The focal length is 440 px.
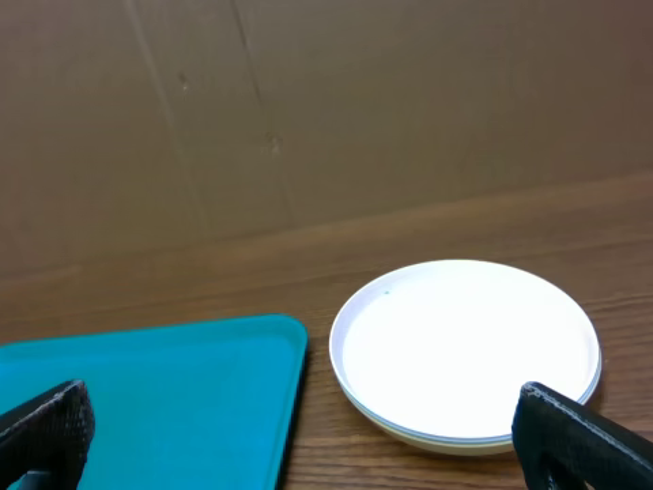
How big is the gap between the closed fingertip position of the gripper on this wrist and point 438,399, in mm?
245

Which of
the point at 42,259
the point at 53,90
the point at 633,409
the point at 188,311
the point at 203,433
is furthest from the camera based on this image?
the point at 42,259

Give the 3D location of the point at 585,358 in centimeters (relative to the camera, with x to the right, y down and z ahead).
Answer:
(16.9, 7.4, 29.8)

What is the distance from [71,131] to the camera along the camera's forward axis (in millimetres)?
636

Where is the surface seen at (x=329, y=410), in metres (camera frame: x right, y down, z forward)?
(0.002, 0.124, 0.332)

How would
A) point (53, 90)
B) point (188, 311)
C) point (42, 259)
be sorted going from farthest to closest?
1. point (42, 259)
2. point (53, 90)
3. point (188, 311)

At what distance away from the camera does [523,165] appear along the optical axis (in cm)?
57.1

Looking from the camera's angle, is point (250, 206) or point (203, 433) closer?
point (203, 433)

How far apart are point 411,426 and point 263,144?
0.430m

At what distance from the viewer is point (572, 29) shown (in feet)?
1.632

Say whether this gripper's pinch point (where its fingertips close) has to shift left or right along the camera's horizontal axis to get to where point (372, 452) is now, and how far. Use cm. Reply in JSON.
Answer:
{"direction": "right", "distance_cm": 3.5}

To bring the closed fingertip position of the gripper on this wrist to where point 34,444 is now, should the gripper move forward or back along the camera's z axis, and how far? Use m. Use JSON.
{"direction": "back", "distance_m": 0.022}

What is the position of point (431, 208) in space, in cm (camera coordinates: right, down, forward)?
(14.0, -4.8, 59.8)

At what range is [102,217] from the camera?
693 millimetres

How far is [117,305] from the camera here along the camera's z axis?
0.565 meters

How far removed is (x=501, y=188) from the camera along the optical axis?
1.930 ft

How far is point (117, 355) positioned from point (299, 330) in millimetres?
206

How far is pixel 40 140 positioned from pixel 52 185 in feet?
0.237

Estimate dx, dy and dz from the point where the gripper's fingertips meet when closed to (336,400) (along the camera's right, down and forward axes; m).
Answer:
(0.013, 0.085, 0.245)

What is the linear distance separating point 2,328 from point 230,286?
341 mm

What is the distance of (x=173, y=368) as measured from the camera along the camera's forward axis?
41.5 cm

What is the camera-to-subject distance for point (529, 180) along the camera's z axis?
57.8 centimetres

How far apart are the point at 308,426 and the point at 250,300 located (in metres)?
0.205

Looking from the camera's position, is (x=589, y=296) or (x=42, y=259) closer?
(x=589, y=296)

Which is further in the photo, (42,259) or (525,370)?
(42,259)

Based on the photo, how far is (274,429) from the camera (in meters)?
0.324

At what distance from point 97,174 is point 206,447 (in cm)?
50.2
